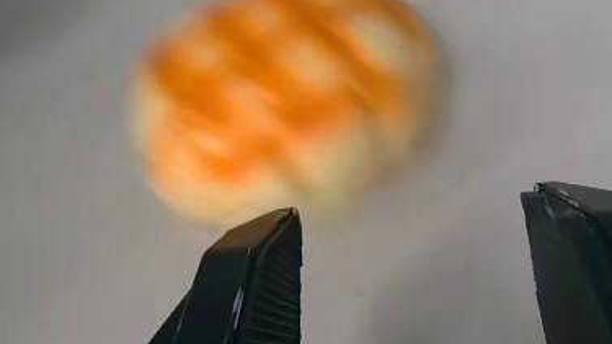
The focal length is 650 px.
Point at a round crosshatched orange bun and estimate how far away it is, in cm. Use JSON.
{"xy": [289, 93], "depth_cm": 17.0}
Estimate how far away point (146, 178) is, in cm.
19.9
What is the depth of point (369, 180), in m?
0.180
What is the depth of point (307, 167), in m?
0.168
